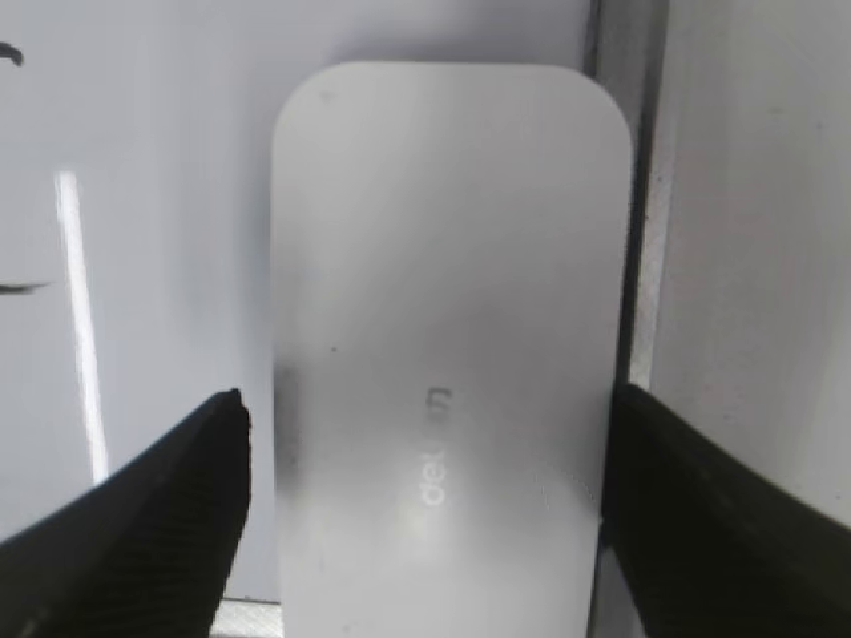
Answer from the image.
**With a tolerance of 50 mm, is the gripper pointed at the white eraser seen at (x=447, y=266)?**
Yes.

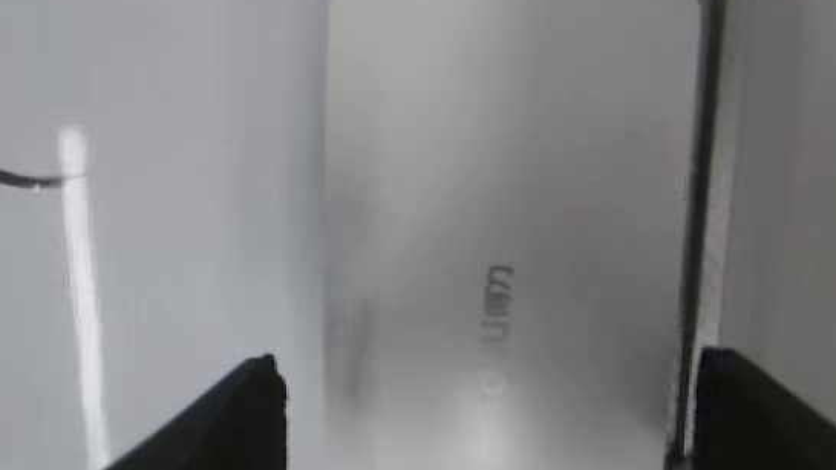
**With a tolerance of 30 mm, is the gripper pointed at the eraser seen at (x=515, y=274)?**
Yes.

